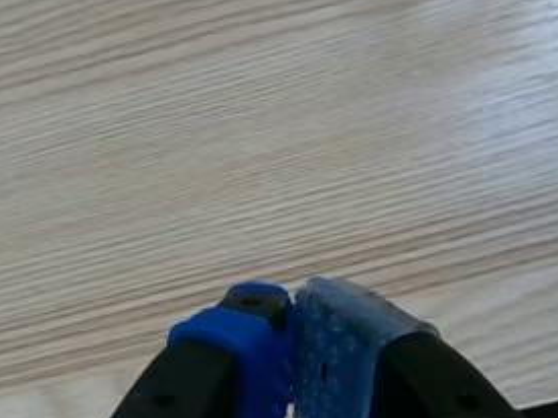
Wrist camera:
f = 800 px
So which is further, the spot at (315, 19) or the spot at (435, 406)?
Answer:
The spot at (315, 19).
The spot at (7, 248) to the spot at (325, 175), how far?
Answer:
Roughly 9.7 cm.
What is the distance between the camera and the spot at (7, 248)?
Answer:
Roughly 23.4 cm.
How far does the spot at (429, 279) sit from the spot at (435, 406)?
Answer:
Roughly 13.6 cm.
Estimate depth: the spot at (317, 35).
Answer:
Roughly 24.4 cm.
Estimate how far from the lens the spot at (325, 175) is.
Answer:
Roughly 23.1 cm.
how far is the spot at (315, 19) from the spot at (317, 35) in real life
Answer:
Roughly 0.5 cm.
